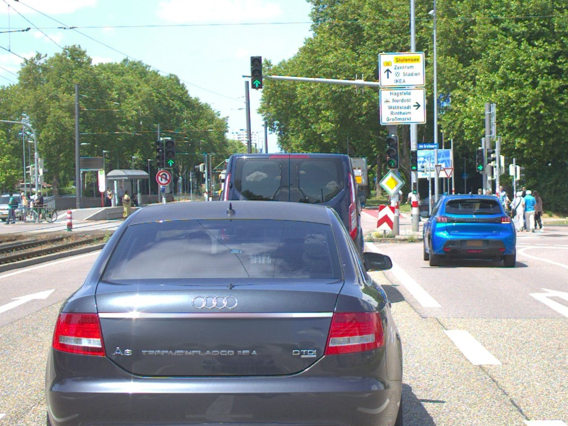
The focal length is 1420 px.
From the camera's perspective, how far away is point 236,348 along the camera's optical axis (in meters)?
6.61

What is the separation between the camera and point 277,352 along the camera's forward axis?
6.57m

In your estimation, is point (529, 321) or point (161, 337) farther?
point (529, 321)

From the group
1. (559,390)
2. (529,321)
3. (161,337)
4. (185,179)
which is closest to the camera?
(161,337)

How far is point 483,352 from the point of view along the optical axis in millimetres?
13170

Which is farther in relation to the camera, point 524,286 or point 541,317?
point 524,286

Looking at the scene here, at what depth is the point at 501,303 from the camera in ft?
61.8

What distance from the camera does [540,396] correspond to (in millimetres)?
10393

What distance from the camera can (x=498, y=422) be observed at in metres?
9.18

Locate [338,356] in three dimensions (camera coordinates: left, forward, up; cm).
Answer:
(-25, 658, -66)

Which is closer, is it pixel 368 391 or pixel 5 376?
pixel 368 391

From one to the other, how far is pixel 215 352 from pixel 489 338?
8175mm

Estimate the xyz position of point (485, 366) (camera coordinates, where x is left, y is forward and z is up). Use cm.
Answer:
(-173, 1215, -131)

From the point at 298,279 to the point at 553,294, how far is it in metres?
12.6

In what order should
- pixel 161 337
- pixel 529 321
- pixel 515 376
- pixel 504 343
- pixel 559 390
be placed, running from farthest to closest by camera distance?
pixel 529 321 > pixel 504 343 > pixel 515 376 > pixel 559 390 > pixel 161 337

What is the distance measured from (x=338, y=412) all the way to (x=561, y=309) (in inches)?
476

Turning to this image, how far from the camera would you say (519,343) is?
45.9ft

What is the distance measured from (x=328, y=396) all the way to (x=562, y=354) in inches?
277

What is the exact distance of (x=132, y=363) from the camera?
258 inches

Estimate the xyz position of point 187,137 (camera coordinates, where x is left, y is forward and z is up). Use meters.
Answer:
(3.69, 54.49, 2.87)

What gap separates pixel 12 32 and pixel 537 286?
16991 mm

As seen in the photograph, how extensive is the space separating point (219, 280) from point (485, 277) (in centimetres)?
1669

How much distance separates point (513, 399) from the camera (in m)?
10.3
